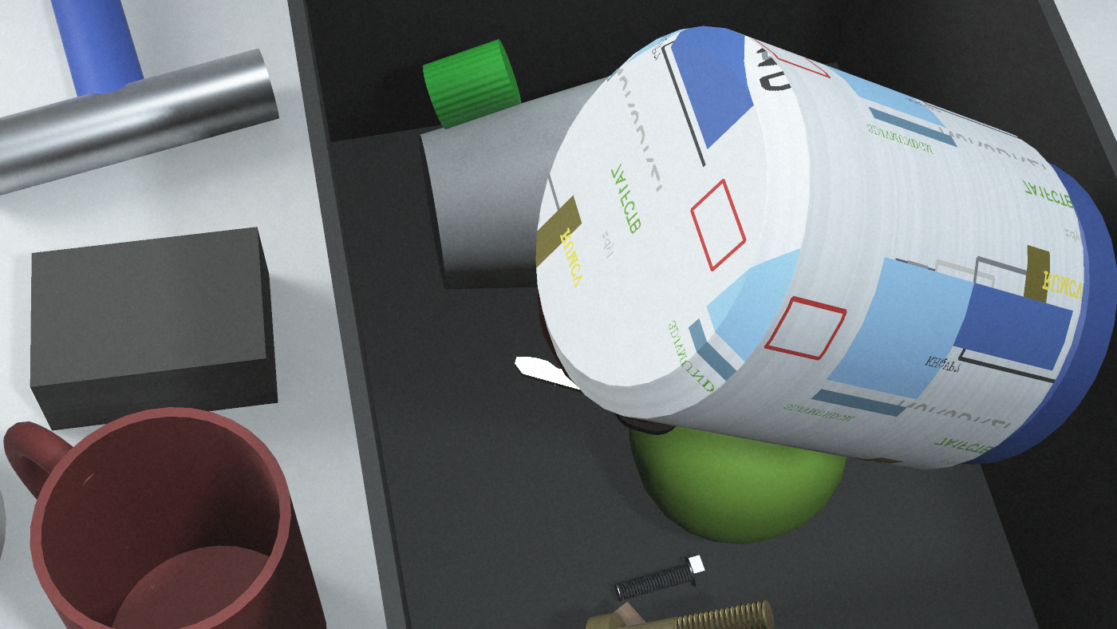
The actual distance between the mug at (165,525) and the jar at (818,261) is close to 0.275 metres.
The actual distance between the cap at (471,84) and the bolt at (665,579) is close to 0.168 metres.
The actual distance between the spot at pixel (321,370) and the spot at pixel (897,58) is close to 0.221 metres.
The actual distance between the spot at pixel (646,56) and the spot at pixel (514,547) is close to 0.229 metres.
